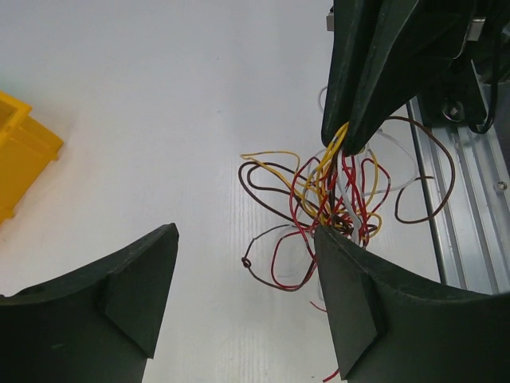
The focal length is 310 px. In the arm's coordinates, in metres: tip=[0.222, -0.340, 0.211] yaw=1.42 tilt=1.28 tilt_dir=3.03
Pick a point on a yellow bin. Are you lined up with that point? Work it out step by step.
Yellow bin: pixel (29, 145)
Where the gripper would land if lowered straight down: (275, 282)
Offset right in the image ≈ -0.286 m
Offset up in the image ≈ 0.155 m
Image right, in the arm's axes = (cos(yaw), sin(yaw)) = (cos(1.42), sin(1.42)) = (0.150, 0.989)
Image up, in the arm's axes = (-sin(yaw), cos(yaw)) = (-0.989, 0.150)
Move = offset right × image right + offset up × image up = -0.286 × (0.150, 0.989) + 0.155 × (-0.989, 0.150) = (-0.196, -0.260) m
New position = tip + move = (0.222, -0.340) + (-0.196, -0.260) = (0.026, -0.600) m
Distance to move = √((-0.196)² + (-0.260)²) = 0.326 m
Lined up (within 0.02 m)? 0.326 ≥ 0.02, so no
